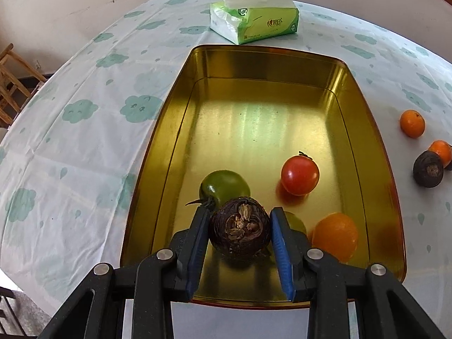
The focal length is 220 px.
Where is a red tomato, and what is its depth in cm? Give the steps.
Location: (300, 175)
Edge pixels: (284, 190), (313, 161)
Size in pixels = √((313 - 284)² + (190 - 161)²) = 41 px
Physical size ≈ 3.2 cm
Depth = focal length · physical size / size in pixels = 220 · 3.2 / 41 = 17.2 cm
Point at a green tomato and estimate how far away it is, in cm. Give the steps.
Location: (224, 188)
Edge pixels: (199, 195), (244, 179)
Size in pixels = √((244 - 199)² + (195 - 179)²) = 48 px
Physical size ≈ 3.3 cm
Depth = focal length · physical size / size in pixels = 220 · 3.3 / 48 = 15.1 cm
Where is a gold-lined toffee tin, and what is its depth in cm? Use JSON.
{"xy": [270, 67], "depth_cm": 23.6}
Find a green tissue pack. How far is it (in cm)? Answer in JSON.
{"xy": [254, 16], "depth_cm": 28.1}
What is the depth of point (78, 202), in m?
0.162
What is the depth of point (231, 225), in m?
0.106
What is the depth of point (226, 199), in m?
0.140
